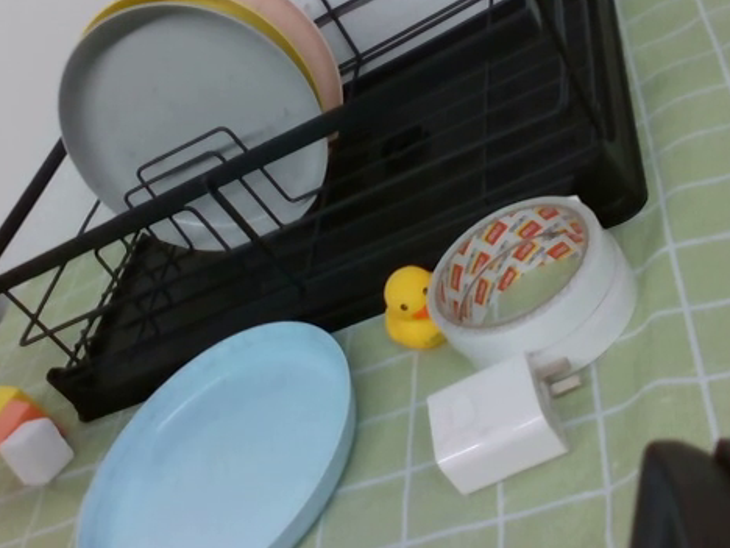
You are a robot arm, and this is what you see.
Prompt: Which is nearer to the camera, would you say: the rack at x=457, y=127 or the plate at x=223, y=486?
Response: The plate

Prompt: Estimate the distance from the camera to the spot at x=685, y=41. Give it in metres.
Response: ~0.597 metres

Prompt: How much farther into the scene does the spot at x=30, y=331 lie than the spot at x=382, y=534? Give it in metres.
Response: ~0.351 metres

